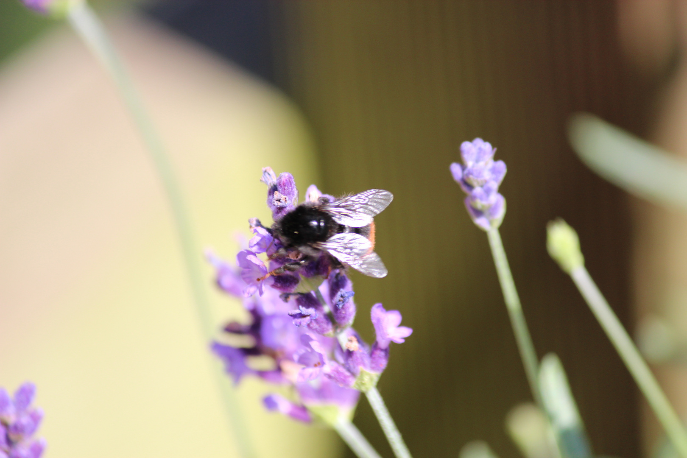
[request] Along whichever side is longest, how long is the purple flower cluster at (x=300, y=322) (inches)?
[reply] approximately 1.6 inches
[request] Estimate the camera's range to the small purple floret at (x=481, y=182). (in inches)
[reply] approximately 5.8 inches
[request] I'm curious how long the small purple floret at (x=481, y=182) is. (in inches)
[reply] approximately 0.6 inches
[request] open gripper how much for the purple flower cluster at (x=300, y=322) (inches)?
[reply] approximately 1.0 inches
[request] From where this photo was taken, how far away is the purple flower cluster at (x=300, y=322) (inches)?
[reply] approximately 5.5 inches
